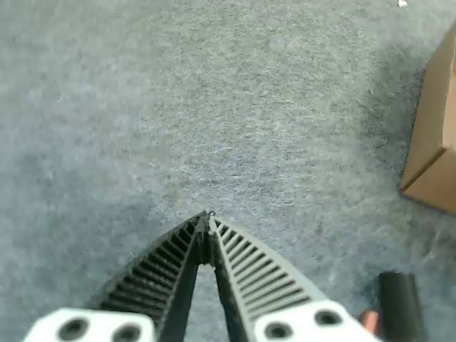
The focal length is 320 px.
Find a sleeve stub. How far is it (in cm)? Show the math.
Location: (402, 305)
Edge pixels: (382, 311), (420, 304)
Size in the image = sqrt((420 - 382)^2 + (311 - 304)^2) = 39 px
Real size: about 1.9 cm
Depth = focal length * real size / size in the image = 320 * 1.9 / 39 = 15.6 cm
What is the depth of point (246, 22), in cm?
32.3
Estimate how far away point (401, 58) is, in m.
0.293
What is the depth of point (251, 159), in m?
0.229
